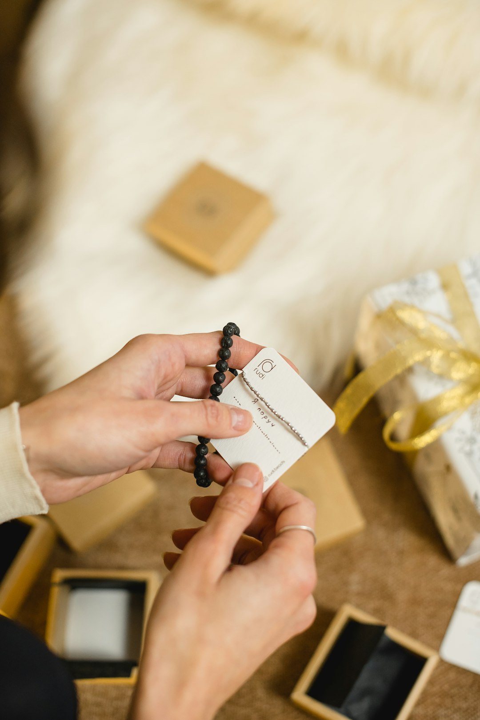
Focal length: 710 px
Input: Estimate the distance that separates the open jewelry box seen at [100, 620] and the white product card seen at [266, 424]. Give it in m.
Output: Just about 0.198 m.
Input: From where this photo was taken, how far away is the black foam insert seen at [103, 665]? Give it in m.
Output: Its depth is about 0.424 m.
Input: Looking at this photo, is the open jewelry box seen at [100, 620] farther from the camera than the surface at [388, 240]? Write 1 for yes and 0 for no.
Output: 0
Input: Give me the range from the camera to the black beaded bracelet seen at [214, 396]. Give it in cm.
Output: 36.3 cm.
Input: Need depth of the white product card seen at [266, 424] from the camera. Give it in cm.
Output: Maybe 35.1 cm.
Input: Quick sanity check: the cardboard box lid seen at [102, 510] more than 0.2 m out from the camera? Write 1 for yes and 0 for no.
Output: 1
